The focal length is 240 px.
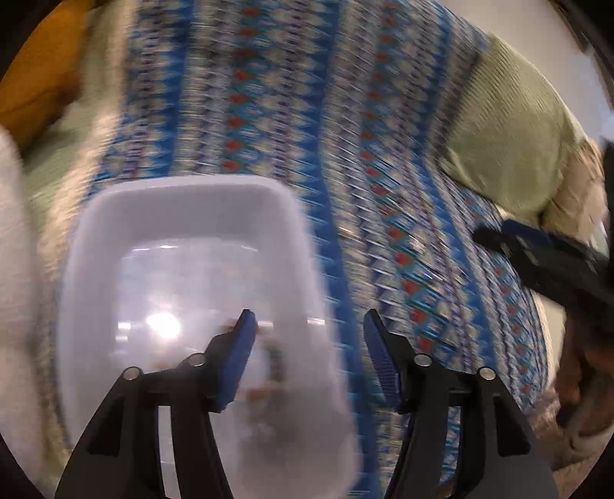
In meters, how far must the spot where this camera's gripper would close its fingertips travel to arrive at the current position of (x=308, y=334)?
0.031

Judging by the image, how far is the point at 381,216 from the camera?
296 mm

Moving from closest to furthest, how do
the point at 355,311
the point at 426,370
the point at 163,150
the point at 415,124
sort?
the point at 426,370, the point at 355,311, the point at 163,150, the point at 415,124

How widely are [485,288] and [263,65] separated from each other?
0.456 metres

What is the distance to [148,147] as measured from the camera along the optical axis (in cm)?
24.3

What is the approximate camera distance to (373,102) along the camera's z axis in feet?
1.018

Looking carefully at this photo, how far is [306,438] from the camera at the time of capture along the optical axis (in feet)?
0.536

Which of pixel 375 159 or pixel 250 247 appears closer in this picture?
pixel 250 247

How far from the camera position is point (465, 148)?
0.337m

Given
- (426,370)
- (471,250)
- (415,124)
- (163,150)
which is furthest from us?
(415,124)

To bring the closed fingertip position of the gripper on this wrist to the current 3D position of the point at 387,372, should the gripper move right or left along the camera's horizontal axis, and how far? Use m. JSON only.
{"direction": "right", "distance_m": 0.031}

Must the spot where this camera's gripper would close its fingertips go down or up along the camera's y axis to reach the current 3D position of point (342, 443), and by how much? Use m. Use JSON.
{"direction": "down", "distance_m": 0.088}

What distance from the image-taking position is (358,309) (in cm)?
23.2

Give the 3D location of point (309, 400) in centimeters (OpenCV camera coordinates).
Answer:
(0.3, 10.8, 15.2)

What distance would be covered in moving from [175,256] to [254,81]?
25.7cm

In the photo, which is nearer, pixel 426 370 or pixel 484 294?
pixel 426 370

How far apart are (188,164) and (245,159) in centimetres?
7.7

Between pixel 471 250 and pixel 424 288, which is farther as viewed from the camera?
pixel 471 250

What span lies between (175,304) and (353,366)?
6.95 inches

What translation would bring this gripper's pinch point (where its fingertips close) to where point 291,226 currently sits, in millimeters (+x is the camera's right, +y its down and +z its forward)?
(-11, -58, 61)

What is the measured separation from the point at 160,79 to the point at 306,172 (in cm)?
26.1

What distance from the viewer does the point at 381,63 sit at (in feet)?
0.867

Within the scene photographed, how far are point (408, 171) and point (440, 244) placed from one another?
14.3 cm

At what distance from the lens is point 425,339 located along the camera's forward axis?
0.226 meters

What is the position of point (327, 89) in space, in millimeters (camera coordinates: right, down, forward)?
(32, -245, 287)

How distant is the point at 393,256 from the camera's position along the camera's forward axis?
27.1 centimetres

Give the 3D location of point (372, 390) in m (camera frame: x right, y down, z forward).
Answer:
(0.064, 0.130, 0.194)
